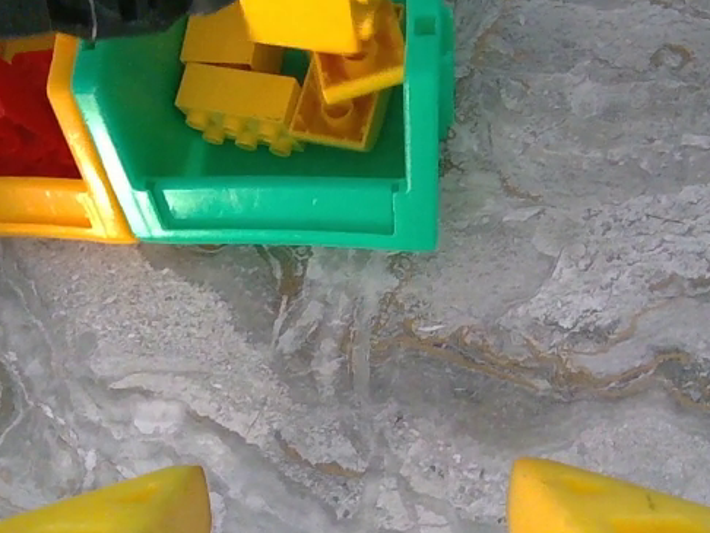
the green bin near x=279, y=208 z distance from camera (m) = 0.207
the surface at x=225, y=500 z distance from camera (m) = 0.234
